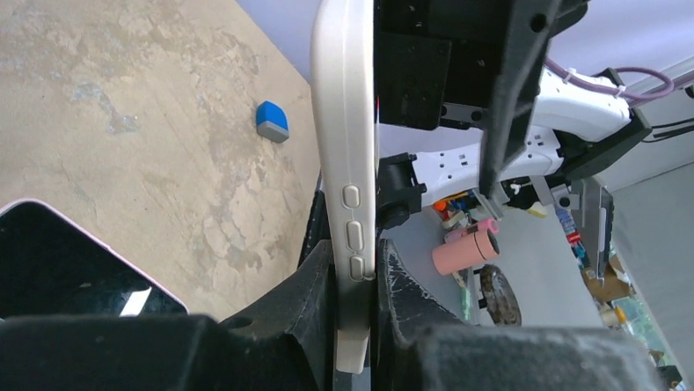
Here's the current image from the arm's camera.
**Question:** how far to the black phone at pixel (66, 276) from the fingertips
(A) 6.4 centimetres
(B) 12.4 centimetres
(C) 3.3 centimetres
(D) 23.8 centimetres
**Answer:** D

